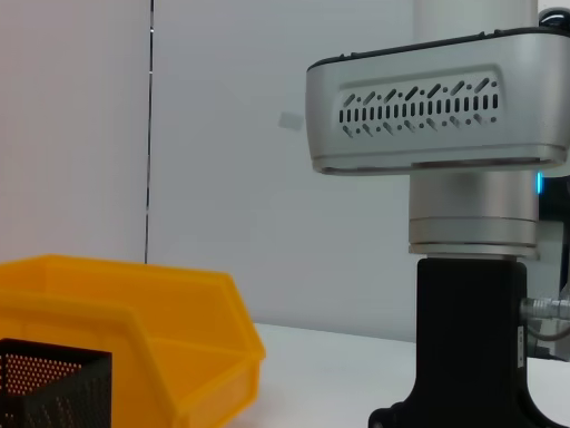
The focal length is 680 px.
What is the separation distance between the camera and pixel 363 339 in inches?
32.39

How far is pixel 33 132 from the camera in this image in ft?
2.280

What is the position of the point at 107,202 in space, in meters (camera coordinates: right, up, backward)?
(-0.217, 0.014, -0.828)

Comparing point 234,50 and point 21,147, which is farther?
point 234,50

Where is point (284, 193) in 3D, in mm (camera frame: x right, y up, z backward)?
(-1, 26, -867)

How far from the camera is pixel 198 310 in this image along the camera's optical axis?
1.793ft

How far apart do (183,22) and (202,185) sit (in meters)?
0.213

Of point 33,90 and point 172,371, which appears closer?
point 172,371

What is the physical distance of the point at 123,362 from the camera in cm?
42.7

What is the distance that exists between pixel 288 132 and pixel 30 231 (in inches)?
13.10

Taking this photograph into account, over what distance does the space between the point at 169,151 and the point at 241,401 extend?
1.538ft

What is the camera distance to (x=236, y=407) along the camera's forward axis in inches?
19.62

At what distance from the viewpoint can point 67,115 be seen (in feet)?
2.442

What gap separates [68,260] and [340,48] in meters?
0.430

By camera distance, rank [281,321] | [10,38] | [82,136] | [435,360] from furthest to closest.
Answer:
[281,321] → [82,136] → [10,38] → [435,360]

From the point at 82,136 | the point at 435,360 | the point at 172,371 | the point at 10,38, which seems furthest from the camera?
the point at 82,136

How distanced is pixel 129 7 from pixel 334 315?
465 millimetres

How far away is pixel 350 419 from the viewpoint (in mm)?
574

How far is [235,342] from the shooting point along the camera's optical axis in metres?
0.537

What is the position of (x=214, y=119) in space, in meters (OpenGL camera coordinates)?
(-0.092, 0.123, -0.881)

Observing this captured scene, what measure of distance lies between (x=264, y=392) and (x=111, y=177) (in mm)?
353

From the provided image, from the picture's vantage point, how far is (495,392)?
10.84 inches

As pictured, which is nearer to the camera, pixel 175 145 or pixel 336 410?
pixel 336 410
